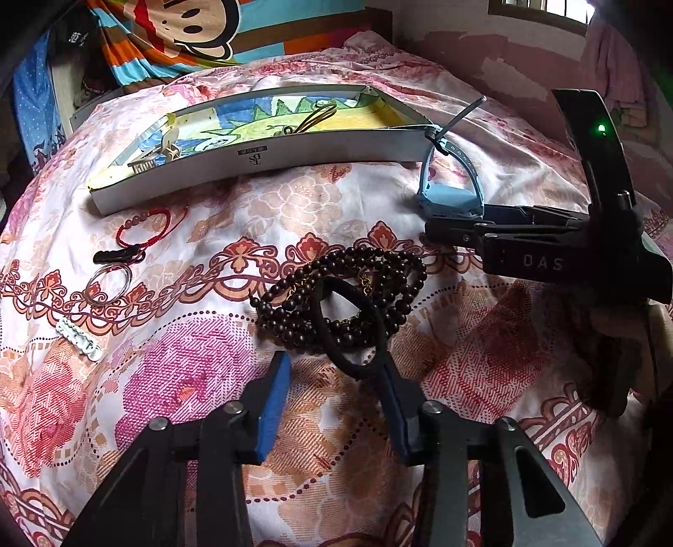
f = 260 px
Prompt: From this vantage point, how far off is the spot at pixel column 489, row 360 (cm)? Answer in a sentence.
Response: The spot at pixel column 489, row 360 appears at a camera distance of 10 centimetres.

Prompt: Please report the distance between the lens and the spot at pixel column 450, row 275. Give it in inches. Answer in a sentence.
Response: Looking through the camera, the spot at pixel column 450, row 275 is about 6 inches away.

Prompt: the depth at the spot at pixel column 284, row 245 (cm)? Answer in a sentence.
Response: The depth of the spot at pixel column 284, row 245 is 15 centimetres.

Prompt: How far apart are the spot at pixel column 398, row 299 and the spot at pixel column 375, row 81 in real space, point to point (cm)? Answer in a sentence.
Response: The spot at pixel column 375, row 81 lies at a distance from the spot at pixel column 398, row 299 of about 71 centimetres.

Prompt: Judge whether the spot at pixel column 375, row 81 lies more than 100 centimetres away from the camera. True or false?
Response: False.

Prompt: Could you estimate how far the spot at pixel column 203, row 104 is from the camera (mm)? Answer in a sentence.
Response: From the lens, the spot at pixel column 203, row 104 is about 298 millimetres away.

